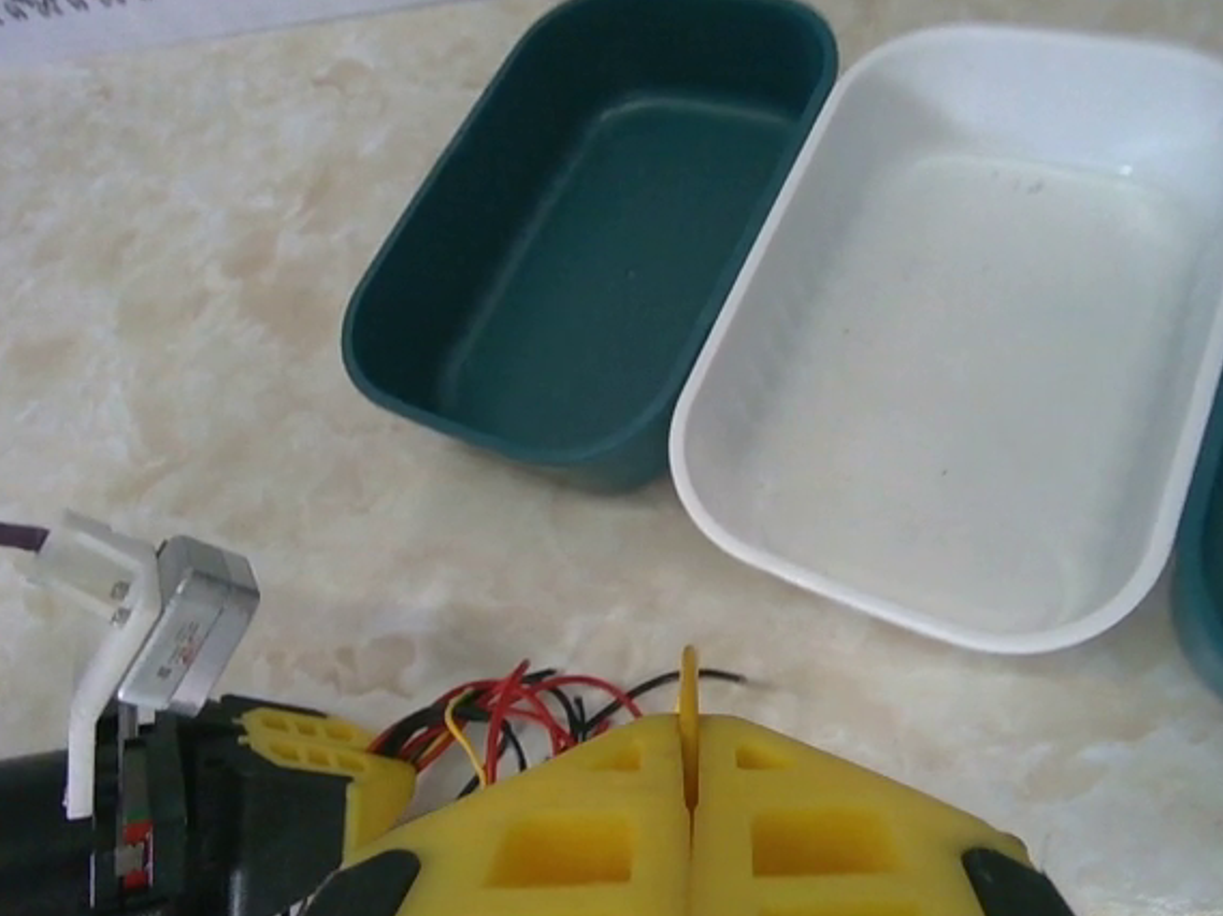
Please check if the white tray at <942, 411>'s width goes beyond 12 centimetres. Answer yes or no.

yes

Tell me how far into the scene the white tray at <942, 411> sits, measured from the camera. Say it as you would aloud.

thirty-five centimetres

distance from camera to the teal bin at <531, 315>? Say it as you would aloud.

forty-two centimetres

